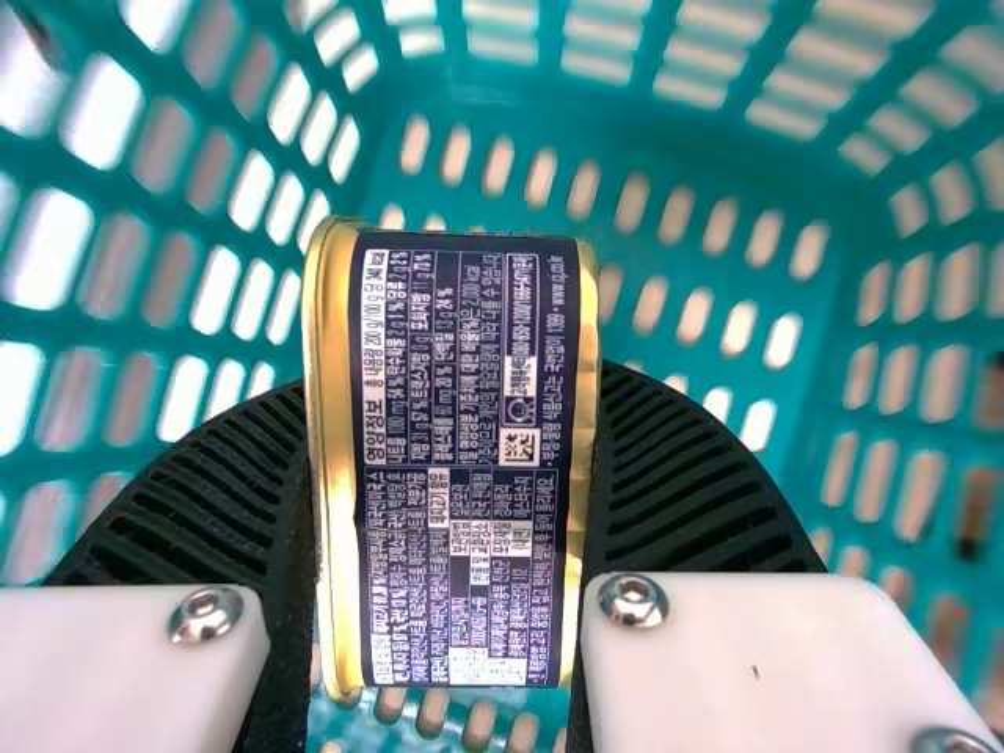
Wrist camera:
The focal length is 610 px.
Q1. How long is the can near (x=457, y=353)? Roughly is fine.
A1. 0.08 meters

Q2. Does the can near (x=457, y=353) fit in 0.1 meters of space side to side? Write 1 for yes and 0 for no.
A2. 1

Q3. Tell me the distance between the camera and the can near (x=457, y=353). Roughly is fine.
A3. 0.10 meters

